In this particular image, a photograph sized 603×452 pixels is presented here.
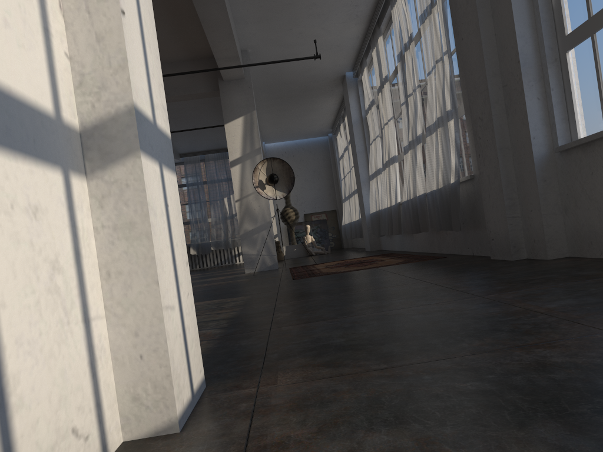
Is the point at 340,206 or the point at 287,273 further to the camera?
the point at 340,206

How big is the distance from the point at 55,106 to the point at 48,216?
0.27 metres

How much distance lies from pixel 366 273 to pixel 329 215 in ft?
42.7

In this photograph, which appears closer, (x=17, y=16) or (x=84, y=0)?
(x=17, y=16)

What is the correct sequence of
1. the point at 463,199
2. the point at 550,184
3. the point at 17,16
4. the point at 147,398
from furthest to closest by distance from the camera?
the point at 463,199 → the point at 550,184 → the point at 147,398 → the point at 17,16

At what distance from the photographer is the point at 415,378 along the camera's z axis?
142 centimetres

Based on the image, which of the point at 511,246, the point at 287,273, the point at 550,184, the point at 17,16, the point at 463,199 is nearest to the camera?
the point at 17,16

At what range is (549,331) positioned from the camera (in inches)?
68.6

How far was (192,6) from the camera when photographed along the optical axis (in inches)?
293

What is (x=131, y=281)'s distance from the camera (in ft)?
4.11

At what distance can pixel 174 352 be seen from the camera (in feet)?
4.30

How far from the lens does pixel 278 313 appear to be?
10.5ft

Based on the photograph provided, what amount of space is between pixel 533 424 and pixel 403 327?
1.17 metres

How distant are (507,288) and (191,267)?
15805 mm

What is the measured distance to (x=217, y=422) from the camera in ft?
4.24

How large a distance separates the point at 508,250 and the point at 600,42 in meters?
1.77

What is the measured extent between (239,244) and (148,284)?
1608cm

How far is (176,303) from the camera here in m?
1.41

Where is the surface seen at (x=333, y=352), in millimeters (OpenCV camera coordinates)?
(36, 418, 1895)

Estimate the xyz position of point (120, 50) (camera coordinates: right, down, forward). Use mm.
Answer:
(-491, -450, 1259)

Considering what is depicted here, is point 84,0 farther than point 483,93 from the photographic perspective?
No

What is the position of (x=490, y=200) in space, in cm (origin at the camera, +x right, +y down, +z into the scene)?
(153, -34, 478)

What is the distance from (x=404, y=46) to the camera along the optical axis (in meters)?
7.30
